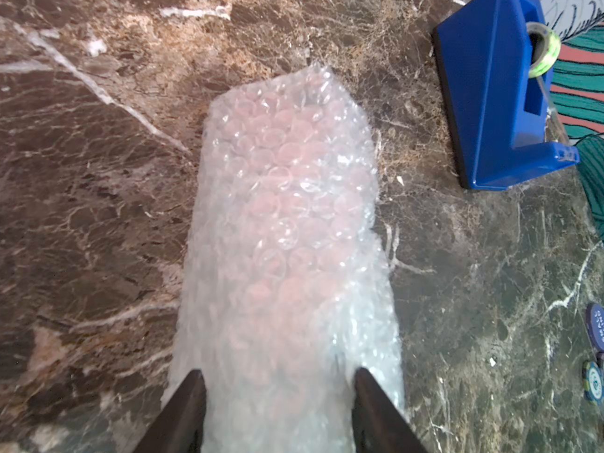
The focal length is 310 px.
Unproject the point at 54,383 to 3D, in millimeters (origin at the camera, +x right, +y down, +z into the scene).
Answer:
(-93, 55, 114)

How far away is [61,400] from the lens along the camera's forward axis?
0.375 feet

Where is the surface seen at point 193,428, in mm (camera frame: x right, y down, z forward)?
(-28, 48, 80)

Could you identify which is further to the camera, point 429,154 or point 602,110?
point 602,110

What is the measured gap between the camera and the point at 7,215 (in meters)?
0.111

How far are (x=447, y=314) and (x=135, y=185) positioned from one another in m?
0.229

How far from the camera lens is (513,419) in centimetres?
27.2

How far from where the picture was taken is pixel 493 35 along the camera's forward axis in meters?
0.259

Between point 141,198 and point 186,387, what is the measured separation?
8.7 cm

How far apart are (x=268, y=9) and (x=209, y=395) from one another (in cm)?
20.8

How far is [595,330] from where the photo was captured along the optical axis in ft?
1.249

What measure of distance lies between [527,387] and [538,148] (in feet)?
0.618

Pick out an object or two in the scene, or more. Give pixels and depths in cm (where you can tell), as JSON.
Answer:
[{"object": "wrap", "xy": [286, 208]}, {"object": "blue tape dispenser", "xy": [499, 82], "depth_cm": 25.9}]

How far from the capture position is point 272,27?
7.73 inches

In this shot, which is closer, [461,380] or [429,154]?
[461,380]

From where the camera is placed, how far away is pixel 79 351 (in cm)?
11.9

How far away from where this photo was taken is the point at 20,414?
0.107 m

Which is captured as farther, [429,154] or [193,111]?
[429,154]
